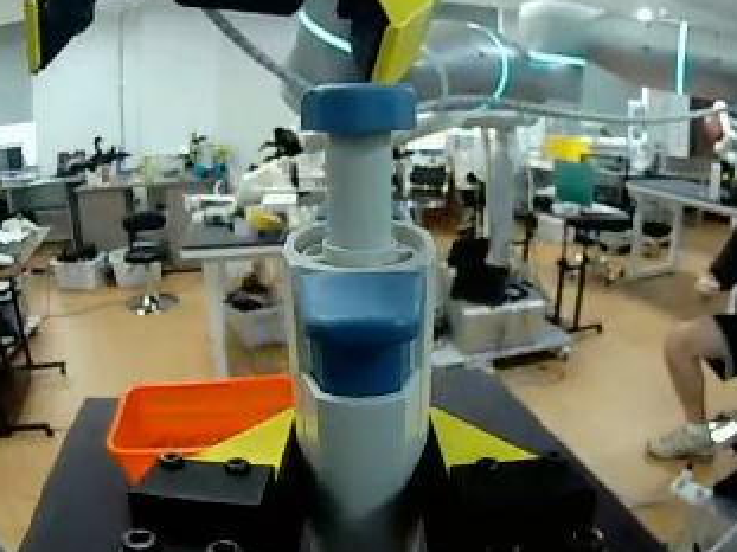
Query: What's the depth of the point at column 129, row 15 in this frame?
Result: 439.1 centimetres
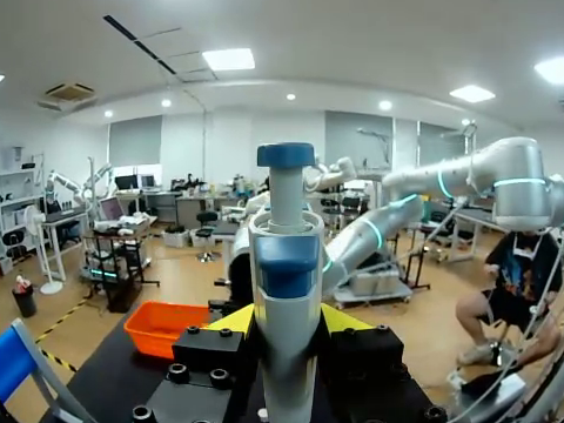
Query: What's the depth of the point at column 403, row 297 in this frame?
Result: 219.5 centimetres
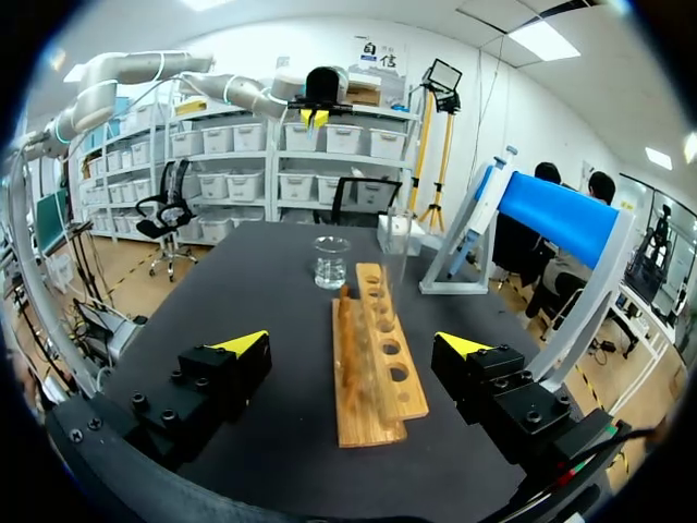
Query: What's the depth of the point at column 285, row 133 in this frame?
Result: 164.4 centimetres
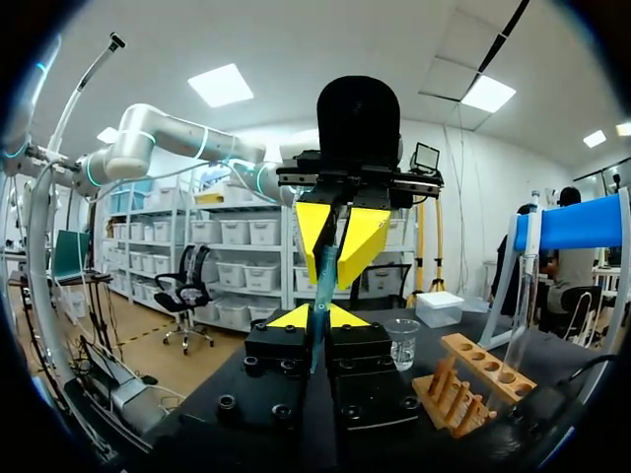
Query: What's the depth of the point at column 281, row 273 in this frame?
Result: 197.0 centimetres
